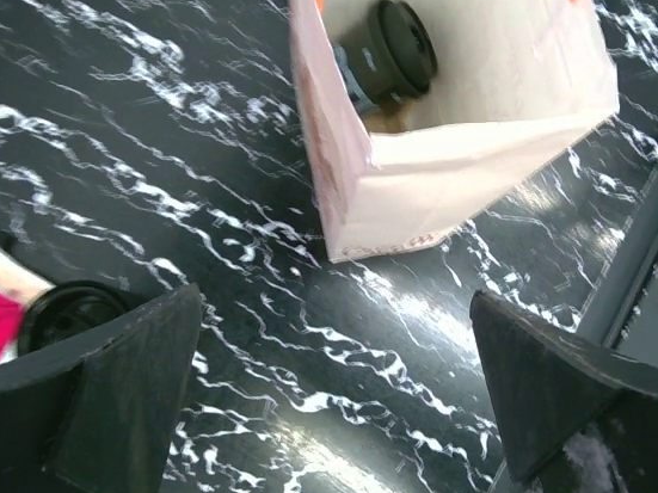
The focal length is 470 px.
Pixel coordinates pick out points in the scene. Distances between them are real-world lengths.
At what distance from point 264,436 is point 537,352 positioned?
0.367 m

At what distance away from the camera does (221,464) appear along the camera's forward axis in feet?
1.360

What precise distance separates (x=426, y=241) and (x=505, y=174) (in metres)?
0.161

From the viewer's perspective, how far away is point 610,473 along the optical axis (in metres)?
0.073

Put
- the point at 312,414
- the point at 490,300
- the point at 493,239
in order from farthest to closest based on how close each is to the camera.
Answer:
the point at 493,239 > the point at 312,414 > the point at 490,300

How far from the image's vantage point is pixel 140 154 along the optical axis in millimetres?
468

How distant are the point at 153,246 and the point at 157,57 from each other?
0.201 meters

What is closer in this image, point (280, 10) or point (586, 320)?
point (586, 320)

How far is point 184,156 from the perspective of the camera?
1.536 feet

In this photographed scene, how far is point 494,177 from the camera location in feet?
0.837

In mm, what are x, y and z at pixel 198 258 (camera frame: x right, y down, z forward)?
(-124, 11, 449)

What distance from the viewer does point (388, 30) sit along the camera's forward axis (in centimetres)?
36.2

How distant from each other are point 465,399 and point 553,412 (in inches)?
14.29

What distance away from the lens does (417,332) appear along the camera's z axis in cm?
44.0

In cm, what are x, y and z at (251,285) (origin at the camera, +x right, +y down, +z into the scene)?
(-7.3, 3.7, 44.5)

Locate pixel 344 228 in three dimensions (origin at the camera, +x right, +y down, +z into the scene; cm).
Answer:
(1.1, -1.2, 31.8)

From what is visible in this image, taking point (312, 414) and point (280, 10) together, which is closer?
point (312, 414)

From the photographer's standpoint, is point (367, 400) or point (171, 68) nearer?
point (367, 400)

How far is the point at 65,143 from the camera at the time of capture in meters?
0.468

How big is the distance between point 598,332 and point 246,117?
0.411 meters

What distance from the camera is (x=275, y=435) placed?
420 millimetres

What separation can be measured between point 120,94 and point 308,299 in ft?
0.936

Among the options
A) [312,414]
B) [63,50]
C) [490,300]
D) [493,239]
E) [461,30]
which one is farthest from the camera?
[63,50]
